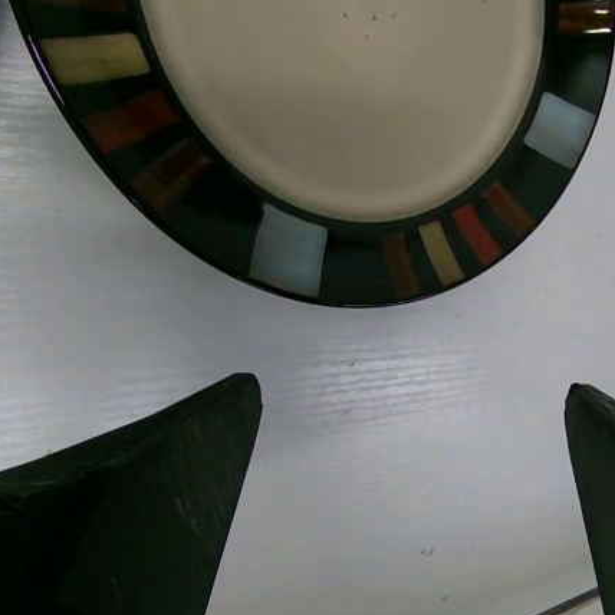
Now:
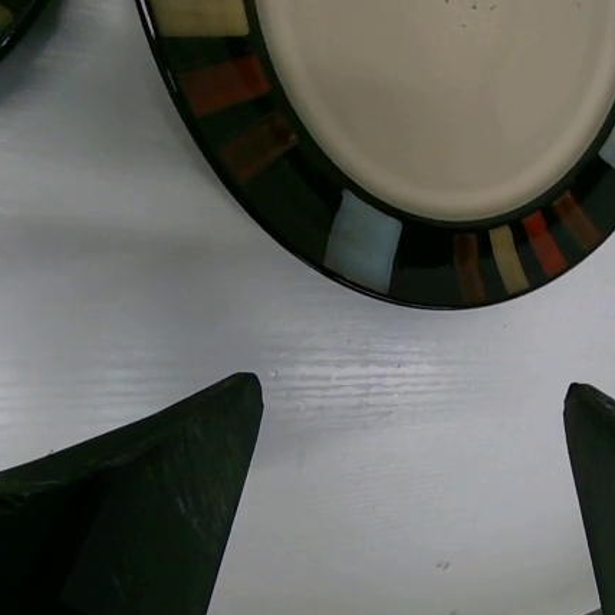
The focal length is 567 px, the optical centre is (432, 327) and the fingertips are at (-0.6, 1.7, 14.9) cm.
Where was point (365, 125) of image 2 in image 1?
[279, 140]
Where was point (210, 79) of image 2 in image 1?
[115, 119]
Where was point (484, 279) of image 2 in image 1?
[418, 274]
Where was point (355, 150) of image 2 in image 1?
[271, 164]
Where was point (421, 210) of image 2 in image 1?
[345, 214]
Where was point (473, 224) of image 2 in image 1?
[401, 223]
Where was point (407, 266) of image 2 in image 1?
[335, 270]
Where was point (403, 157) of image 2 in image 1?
[321, 166]
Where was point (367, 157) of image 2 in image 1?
[284, 170]
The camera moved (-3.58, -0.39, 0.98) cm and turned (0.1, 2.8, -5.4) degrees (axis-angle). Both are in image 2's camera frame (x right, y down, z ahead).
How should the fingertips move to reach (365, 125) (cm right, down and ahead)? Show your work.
Match in image 1: (279, 140)
Lens distortion: small
With the camera's turn undone = (279, 140) rotated by (-0.1, -2.8, 5.4) degrees = (268, 123)
Disparity in x = 268 - 365 = -97 px
Pixels from centre = 268 - 432 = -164 px
Depth = (focal length · move right - pixels from centre · move ahead) / disparity = (567 · (-3.58) - (-164) · 0.98) / (-97) = (-2029.86 - (-160.72)) / (-97) = -1869.14 / (-97) = 19.3 cm
Right of the camera = (x - centre x) · depth / focal length = (365 - 432) · 19.3 / 567 = -2.3 cm
Down from the camera = (y - centre y) · depth / focal length = (125 - 327) · 19.3 / 567 = -6.9 cm
Offset = (right, down, depth) - fingertips = (-2.3, -6.9, 19.3) - (-0.6, 1.7, 14.9) = (-1.7, -8.6, 4.4) cm
Between the fingers? no
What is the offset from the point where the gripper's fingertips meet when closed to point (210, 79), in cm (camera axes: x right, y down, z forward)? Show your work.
Match in image 1: (115, 119)
Lens distortion: small
With the camera's turn undone = (115, 119) rotated by (-0.1, -2.8, 5.4) degrees = (100, 83)
Disparity in x = 100 - 210 = -110 px
Pixels from centre = 100 - 432 = -332 px
Depth = (focal length · move right - pixels from centre · move ahead) / disparity = (567 · (-3.58) - (-332) · 0.98) / (-110) = (-2029.86 - (-325.36)) / (-110) = -1704.5 / (-110) = 15.5 cm
Right of the camera = (x - centre x) · depth / focal length = (210 - 432) · 15.5 / 567 = -6.1 cm
Down from the camera = (y - centre y) · depth / focal length = (79 - 327) · 15.5 / 567 = -6.8 cm
Offset = (right, down, depth) - fingertips = (-6.1, -6.8, 15.5) - (-0.6, 1.7, 14.9) = (-5.5, -8.5, 0.6) cm
Between the fingers? no
